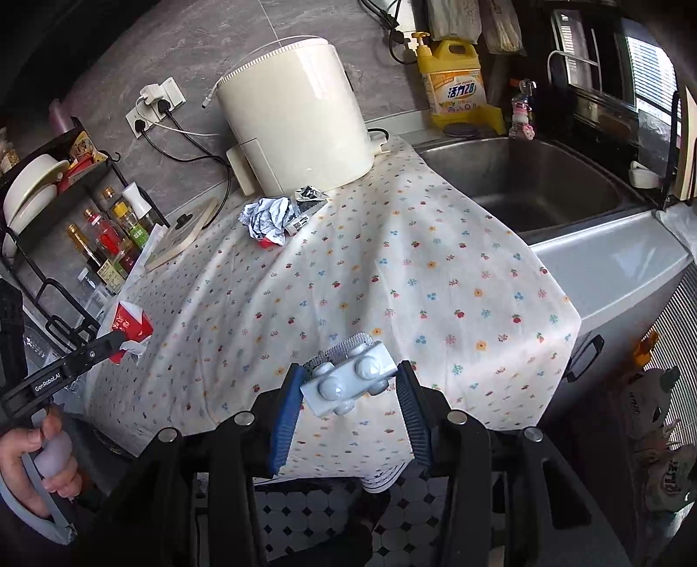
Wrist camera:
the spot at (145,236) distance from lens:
558 mm
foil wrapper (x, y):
(309,196)
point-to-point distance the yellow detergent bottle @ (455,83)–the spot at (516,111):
188 mm
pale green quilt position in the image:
can't see any pale green quilt
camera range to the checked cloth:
checked cloth not found
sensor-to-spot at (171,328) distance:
310 mm
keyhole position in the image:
not found
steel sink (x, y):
(536,183)
